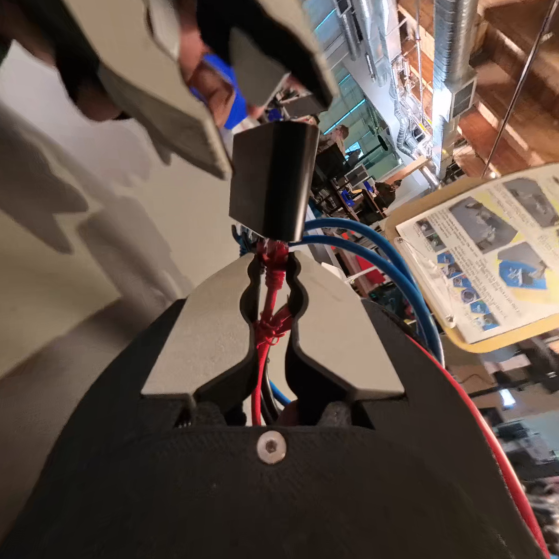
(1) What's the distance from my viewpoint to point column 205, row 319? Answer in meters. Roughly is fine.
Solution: About 0.09 meters.
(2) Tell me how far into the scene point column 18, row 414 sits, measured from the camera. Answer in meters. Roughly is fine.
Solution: About 0.10 meters.
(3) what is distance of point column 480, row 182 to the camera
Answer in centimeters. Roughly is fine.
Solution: About 56 centimeters.
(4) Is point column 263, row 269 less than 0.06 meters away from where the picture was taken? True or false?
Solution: False.
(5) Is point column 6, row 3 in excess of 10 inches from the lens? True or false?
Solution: False.
